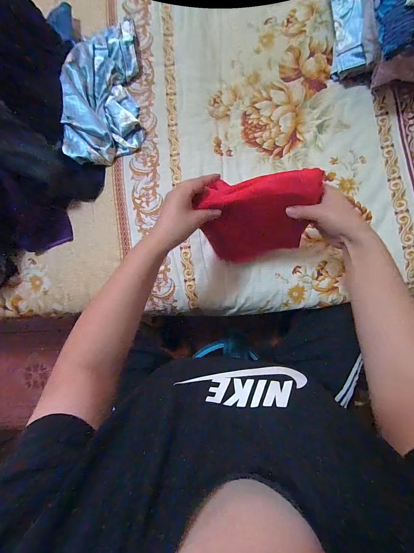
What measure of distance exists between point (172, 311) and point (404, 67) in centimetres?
70.3

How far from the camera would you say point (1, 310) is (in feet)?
1.925

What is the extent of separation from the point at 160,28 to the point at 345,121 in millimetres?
498

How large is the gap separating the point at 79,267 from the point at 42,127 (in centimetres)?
32.1

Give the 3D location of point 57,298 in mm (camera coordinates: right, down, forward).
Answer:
(-361, 52, 581)

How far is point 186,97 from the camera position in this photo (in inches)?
22.96

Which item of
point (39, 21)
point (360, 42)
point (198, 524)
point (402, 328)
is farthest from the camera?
point (39, 21)

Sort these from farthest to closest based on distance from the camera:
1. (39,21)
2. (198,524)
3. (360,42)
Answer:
(39,21) → (360,42) → (198,524)

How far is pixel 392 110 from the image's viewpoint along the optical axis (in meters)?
0.519

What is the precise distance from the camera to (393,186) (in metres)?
0.503

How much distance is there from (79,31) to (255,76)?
18.09 inches

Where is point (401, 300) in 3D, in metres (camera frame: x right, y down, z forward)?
(0.248, 0.030, 0.308)

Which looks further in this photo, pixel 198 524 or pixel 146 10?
pixel 146 10

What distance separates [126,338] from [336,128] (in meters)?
0.613

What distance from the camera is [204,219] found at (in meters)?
0.362

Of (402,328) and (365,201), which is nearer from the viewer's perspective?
(402,328)

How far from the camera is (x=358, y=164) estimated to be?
0.520 m

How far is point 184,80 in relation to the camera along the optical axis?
0.583 metres

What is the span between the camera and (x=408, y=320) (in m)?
0.302

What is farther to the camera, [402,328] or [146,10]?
[146,10]

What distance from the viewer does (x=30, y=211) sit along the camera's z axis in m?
0.559

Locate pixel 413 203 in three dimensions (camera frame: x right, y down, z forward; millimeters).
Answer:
(418, -148, 489)

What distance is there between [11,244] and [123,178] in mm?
296
